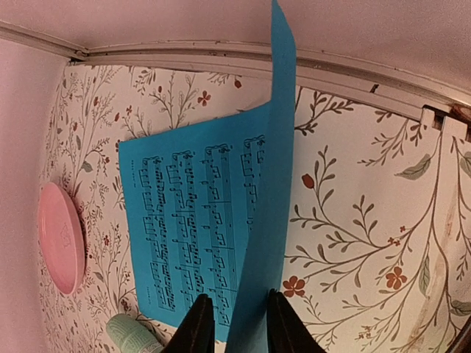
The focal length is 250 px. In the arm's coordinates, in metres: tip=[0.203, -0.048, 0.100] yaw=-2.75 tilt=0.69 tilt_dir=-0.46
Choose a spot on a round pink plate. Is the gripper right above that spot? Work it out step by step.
Round pink plate: pixel (61, 239)
Going straight down, the gripper lands at: (300, 251)
Offset right in the picture ≈ -0.417 m
Offset up in the picture ≈ -0.040 m (as if seen from straight overhead; perspective puts the point's pixel above the landing spot)
Picture right, in the arm's axes = (cos(yaw), sin(yaw)) = (cos(-2.75), sin(-2.75)) = (-0.924, -0.382)
Picture up, in the arm's axes = (-sin(yaw), cos(yaw)) = (0.382, -0.924)
Move = offset right × picture right + offset up × picture up = -0.417 × (-0.924, -0.382) + (-0.040) × (0.382, -0.924) = (0.370, 0.196) m
Goal = tip + move = (0.203, -0.048) + (0.370, 0.196) = (0.573, 0.148) m
Distance to move = √(0.370² + 0.196²) = 0.419 m
Lined up (within 0.02 m)? 0.419 ≥ 0.02, so no
